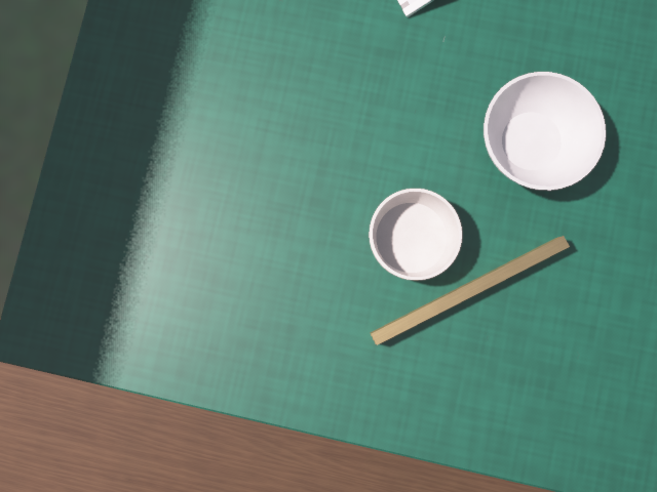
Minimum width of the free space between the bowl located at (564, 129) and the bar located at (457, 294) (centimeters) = 4.1
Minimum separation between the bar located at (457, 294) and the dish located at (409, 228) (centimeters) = 2.0
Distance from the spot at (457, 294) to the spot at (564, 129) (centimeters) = 17.8
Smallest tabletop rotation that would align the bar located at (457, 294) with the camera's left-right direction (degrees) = 27
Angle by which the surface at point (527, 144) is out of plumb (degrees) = 90
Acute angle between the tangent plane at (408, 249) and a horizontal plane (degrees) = 0
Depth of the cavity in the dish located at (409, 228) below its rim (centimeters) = 2.8
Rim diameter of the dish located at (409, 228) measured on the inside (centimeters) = 7.2
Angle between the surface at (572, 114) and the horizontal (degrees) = 54
